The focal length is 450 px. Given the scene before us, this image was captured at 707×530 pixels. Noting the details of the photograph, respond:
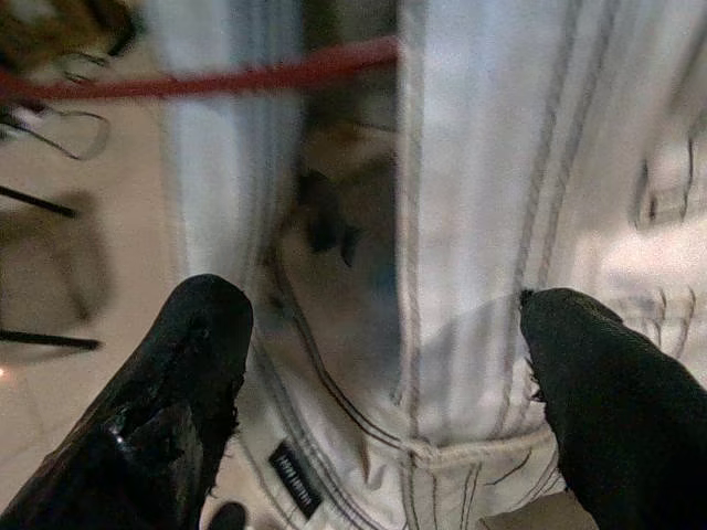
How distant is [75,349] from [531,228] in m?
1.021

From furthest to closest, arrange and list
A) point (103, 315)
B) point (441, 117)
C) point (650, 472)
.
point (103, 315) > point (441, 117) > point (650, 472)

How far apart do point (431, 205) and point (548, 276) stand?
0.123ft

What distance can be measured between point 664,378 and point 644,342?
0.011 meters

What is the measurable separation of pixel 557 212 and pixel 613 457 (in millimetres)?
52

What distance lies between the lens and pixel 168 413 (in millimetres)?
62

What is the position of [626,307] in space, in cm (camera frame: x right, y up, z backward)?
(7.4, -1.3, -12.1)

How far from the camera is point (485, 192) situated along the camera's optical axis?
3.69 inches

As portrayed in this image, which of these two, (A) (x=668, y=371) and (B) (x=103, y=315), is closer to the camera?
(A) (x=668, y=371)

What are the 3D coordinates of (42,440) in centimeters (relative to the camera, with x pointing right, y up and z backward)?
(-60.6, -34.9, -86.0)

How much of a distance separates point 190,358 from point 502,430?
0.096 metres

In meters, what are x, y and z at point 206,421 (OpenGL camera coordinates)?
(-0.024, -0.026, -0.071)

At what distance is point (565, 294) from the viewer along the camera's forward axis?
3.78 inches

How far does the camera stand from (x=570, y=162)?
0.093 metres

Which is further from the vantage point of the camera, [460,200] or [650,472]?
[460,200]

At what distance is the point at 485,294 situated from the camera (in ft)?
0.353

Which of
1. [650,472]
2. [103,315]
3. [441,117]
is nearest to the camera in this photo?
[650,472]

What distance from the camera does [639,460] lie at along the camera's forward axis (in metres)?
0.062

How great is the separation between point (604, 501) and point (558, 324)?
0.032 metres

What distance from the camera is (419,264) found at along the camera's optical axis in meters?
0.105

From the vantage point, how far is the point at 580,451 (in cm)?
7.5

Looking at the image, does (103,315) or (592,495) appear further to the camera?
(103,315)

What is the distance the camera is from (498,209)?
0.316ft
